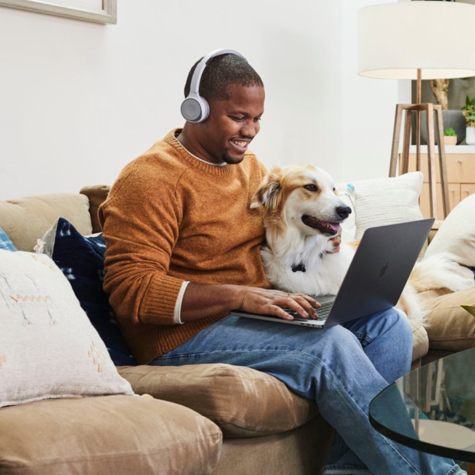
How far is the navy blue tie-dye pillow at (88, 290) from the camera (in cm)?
165.3
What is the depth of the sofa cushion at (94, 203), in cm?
211.5
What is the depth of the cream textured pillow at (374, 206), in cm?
281.8
